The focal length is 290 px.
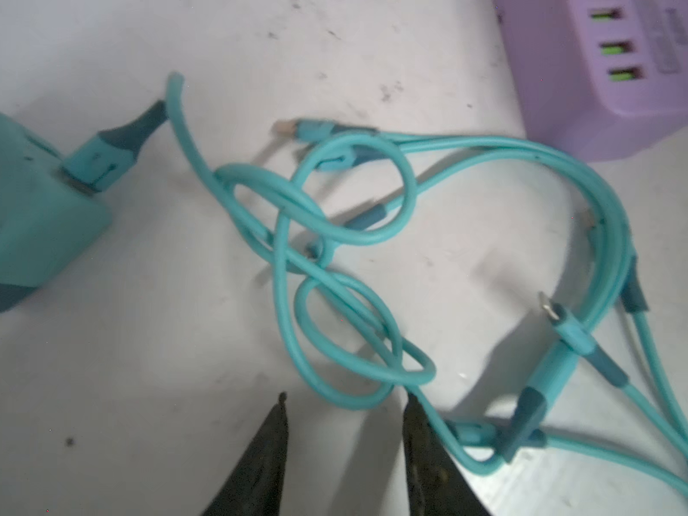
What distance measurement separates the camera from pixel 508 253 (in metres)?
0.11

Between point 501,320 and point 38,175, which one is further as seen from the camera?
point 501,320

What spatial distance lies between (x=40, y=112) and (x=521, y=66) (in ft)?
0.64

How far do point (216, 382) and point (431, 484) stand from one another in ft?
0.23

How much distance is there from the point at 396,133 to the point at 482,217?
0.153ft

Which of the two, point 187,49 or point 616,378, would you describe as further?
point 187,49

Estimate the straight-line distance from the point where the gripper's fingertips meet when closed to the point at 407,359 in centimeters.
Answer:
2.9

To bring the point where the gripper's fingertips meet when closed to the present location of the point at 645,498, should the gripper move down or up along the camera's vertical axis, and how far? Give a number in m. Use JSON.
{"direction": "down", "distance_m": 0.028}

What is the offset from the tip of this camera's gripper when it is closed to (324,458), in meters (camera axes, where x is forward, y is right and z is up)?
(0.002, -0.006, -0.013)

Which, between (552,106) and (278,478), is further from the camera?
(552,106)

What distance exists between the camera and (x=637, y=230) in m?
0.12

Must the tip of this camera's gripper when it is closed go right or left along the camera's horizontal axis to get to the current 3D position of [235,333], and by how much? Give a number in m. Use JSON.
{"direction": "left", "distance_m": 0.037}

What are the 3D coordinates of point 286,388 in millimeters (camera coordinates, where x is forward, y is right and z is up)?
(100, -20, -42)

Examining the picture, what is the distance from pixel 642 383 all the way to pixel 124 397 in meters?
0.18

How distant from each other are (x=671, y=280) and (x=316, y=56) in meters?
0.17

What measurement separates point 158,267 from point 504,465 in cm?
13.7

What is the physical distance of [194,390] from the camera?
99 millimetres

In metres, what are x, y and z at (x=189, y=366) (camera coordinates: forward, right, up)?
(0.100, -0.053, -0.034)

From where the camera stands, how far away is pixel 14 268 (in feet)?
0.28

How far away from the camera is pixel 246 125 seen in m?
0.12

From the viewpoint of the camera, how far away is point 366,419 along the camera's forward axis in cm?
10.0

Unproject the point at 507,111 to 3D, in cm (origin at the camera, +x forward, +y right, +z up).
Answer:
(12.2, 7.0, 5.8)

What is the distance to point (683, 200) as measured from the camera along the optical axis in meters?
0.12

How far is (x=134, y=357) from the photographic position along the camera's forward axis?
0.10m

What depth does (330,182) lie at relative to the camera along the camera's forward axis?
113 mm
